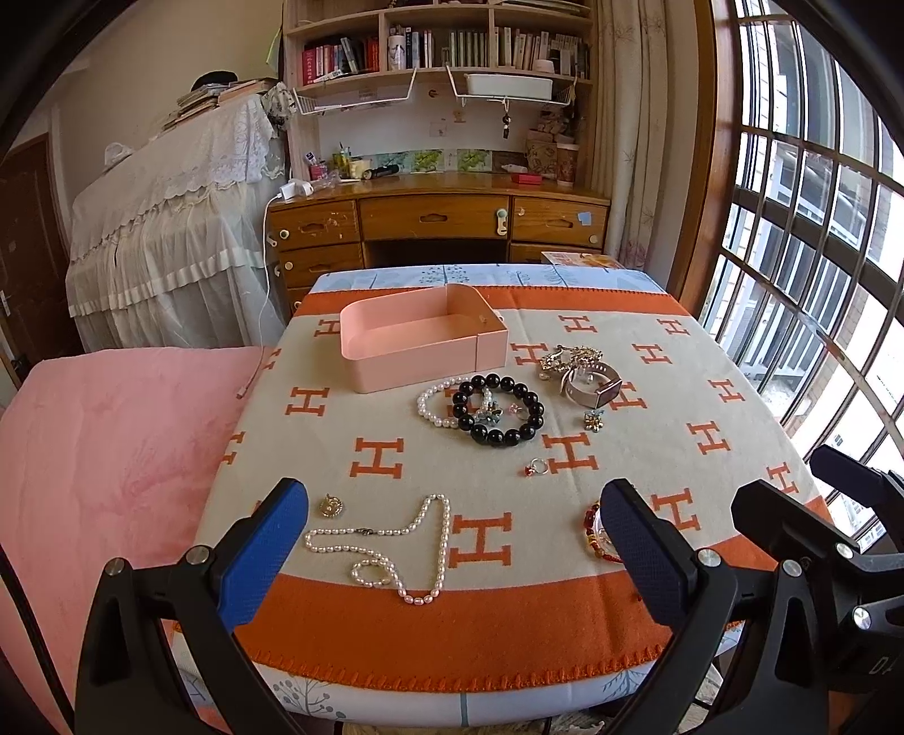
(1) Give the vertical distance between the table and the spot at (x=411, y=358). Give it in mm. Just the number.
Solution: 35
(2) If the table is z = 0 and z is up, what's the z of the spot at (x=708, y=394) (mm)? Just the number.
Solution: 0
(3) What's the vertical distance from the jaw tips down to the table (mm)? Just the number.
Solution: 137
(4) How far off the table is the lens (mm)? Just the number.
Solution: 249
